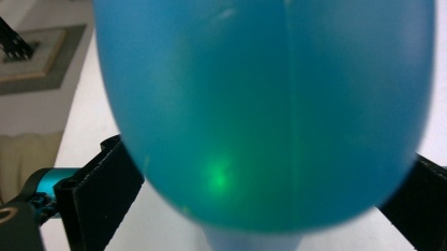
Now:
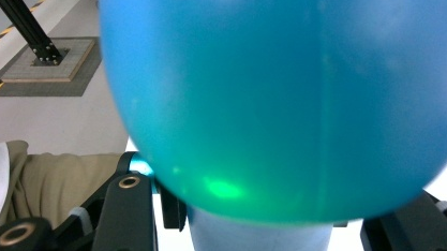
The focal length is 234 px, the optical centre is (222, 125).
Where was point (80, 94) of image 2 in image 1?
[58, 87]
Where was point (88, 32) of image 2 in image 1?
[58, 22]
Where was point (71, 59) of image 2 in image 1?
[42, 52]
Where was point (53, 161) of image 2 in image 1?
[7, 140]
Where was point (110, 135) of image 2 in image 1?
hidden
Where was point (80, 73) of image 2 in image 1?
[55, 65]
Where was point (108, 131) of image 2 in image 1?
hidden
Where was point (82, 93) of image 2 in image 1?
[59, 86]
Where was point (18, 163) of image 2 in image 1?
out of view
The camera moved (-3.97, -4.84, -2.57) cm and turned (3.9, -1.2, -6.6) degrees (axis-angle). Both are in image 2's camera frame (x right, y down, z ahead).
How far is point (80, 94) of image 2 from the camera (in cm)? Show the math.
Same point in image 1: (58, 87)
Lens distortion: small
Corrected for the turn = (58, 87) rotated by (-3.9, 1.2, 6.6) degrees = (71, 86)
Disparity in x = 71 − 80 = -9 px, too small to triangulate
Estimated depth ≈ 134.0 cm
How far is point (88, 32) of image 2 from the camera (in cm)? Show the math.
Same point in image 1: (58, 22)
Lens distortion: small
Corrected for the turn = (58, 22) rotated by (-3.9, 1.2, 6.6) degrees = (81, 25)
Disparity in x = 81 − 88 = -7 px, too small to triangulate
Estimated depth ≈ 177.8 cm
